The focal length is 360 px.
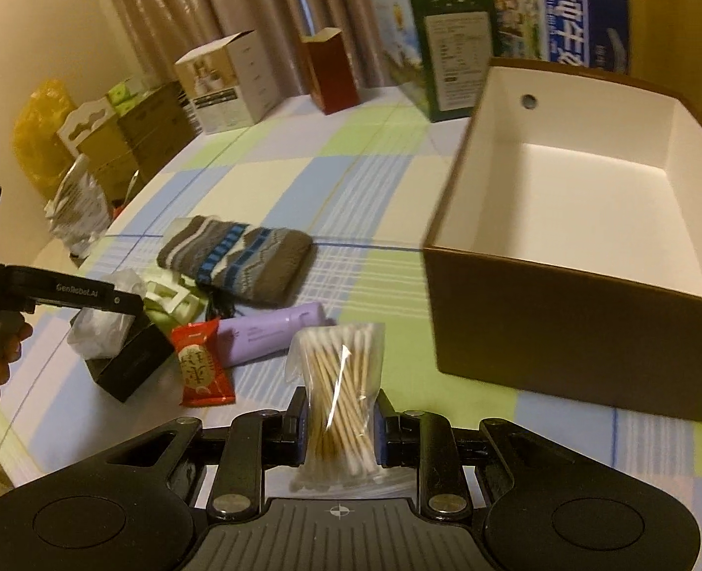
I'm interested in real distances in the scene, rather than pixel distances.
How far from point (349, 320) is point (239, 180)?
0.325m

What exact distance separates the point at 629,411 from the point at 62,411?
511mm

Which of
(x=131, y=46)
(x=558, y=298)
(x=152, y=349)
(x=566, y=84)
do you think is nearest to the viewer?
(x=558, y=298)

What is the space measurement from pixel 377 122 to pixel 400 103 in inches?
3.11

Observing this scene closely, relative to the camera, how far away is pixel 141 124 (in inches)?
42.64

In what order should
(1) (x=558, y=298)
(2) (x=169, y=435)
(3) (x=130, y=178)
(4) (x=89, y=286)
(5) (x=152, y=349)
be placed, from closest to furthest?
(2) (x=169, y=435) < (1) (x=558, y=298) < (4) (x=89, y=286) < (5) (x=152, y=349) < (3) (x=130, y=178)

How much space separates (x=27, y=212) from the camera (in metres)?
1.217

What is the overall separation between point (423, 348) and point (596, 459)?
0.147 metres

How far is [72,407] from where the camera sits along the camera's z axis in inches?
11.46

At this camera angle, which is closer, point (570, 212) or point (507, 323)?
point (507, 323)

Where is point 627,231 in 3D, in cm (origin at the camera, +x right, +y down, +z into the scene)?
(26.9, -5.7, 28.3)

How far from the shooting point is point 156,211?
1.721 feet

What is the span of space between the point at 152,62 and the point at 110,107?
476mm

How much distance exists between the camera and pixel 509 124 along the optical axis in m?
0.399

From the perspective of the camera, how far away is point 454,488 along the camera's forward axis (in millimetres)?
61

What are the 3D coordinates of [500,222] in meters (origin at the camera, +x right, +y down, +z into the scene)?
(0.141, -0.061, 0.326)

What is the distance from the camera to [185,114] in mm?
1327

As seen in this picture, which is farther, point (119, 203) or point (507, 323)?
point (119, 203)

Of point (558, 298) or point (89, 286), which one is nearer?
point (558, 298)

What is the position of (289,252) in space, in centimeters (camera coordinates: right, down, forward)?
(-5.7, -3.1, 34.0)

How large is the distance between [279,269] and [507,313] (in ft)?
0.692

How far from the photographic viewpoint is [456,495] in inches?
2.30

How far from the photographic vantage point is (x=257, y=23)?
4.119 ft
